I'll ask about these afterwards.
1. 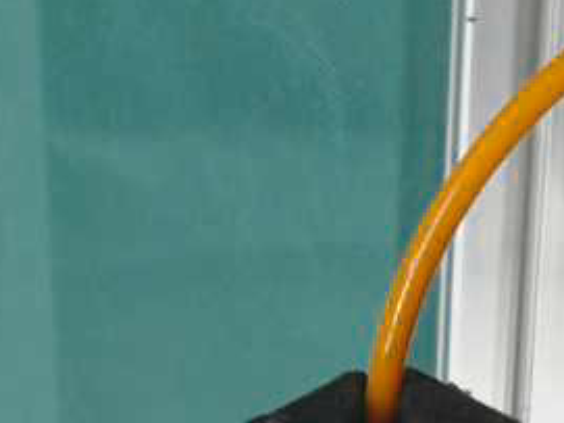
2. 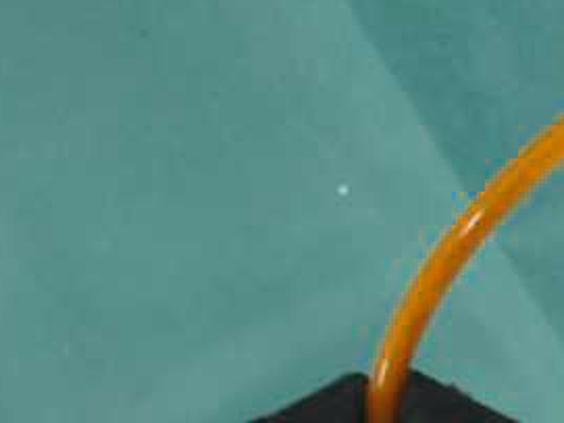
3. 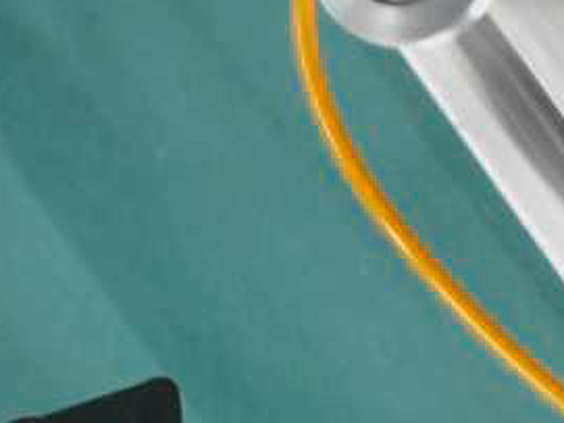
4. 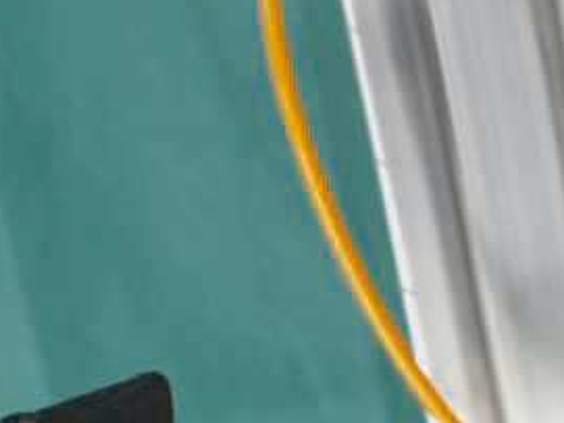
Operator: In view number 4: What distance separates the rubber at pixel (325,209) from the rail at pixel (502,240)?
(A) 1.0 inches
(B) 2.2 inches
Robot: (B)
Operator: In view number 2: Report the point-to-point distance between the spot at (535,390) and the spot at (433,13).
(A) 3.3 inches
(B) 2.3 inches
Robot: (A)
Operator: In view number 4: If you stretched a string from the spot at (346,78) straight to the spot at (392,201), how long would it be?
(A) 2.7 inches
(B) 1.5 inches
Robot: (B)
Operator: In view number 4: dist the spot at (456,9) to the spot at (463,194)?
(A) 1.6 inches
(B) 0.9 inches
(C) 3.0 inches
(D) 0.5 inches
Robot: (A)
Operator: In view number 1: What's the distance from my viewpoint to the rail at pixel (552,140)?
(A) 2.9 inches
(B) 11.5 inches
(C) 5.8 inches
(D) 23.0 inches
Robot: (B)
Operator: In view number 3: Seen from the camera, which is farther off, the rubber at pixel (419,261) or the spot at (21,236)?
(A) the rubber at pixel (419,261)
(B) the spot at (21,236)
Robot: (B)
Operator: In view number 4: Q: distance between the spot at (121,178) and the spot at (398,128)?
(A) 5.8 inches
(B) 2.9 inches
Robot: (B)
